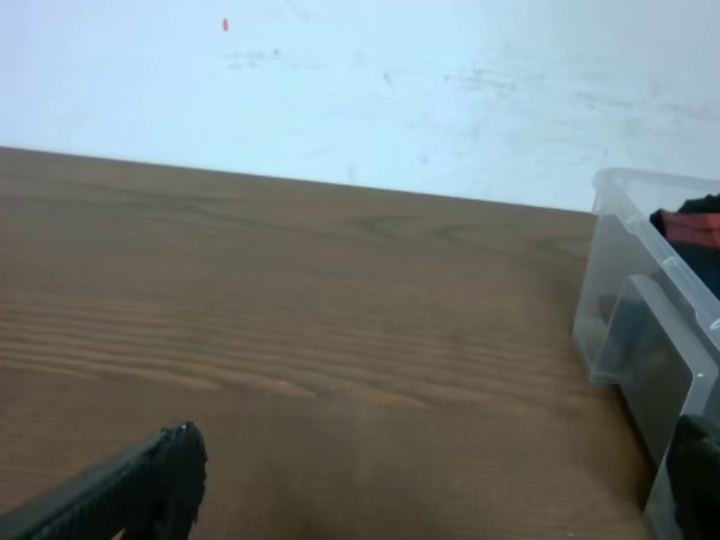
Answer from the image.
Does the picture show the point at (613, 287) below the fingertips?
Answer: no
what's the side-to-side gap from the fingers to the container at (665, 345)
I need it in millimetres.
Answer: right by 132 millimetres
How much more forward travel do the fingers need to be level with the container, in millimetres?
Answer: approx. 152 millimetres
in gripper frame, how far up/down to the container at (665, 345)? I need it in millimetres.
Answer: down by 82 millimetres
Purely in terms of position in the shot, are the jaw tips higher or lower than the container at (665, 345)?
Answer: lower
